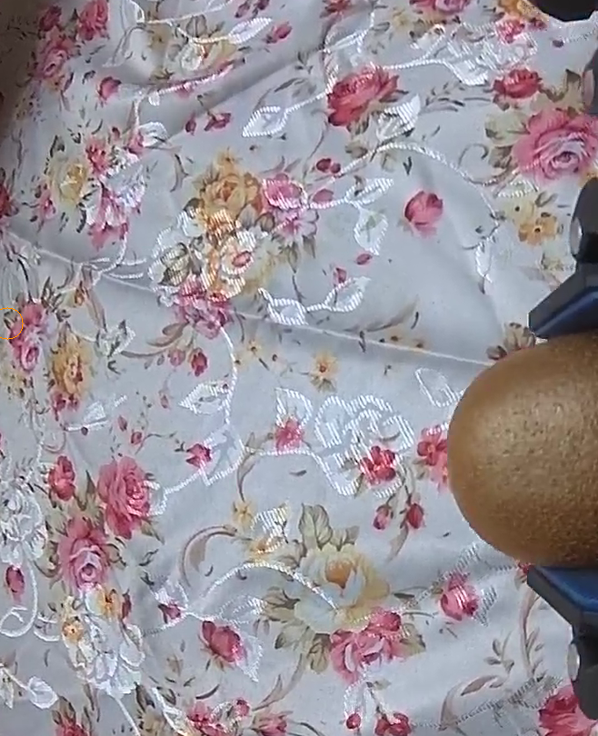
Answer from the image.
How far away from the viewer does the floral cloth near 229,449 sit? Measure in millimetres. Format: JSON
{"value_mm": 224}
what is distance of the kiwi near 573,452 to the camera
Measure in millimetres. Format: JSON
{"value_mm": 113}
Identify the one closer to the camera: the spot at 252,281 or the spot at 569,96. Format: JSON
{"value": "spot at 569,96"}
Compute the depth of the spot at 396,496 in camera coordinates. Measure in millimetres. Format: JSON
{"value_mm": 197}
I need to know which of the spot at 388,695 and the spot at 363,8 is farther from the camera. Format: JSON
{"value": "spot at 363,8"}
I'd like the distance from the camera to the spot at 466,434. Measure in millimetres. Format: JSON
{"value_mm": 128}
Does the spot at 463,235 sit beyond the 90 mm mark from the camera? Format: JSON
{"value": true}
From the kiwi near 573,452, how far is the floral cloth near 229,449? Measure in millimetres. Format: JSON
{"value_mm": 132}
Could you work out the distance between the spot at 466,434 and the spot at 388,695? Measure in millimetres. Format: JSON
{"value_mm": 103}
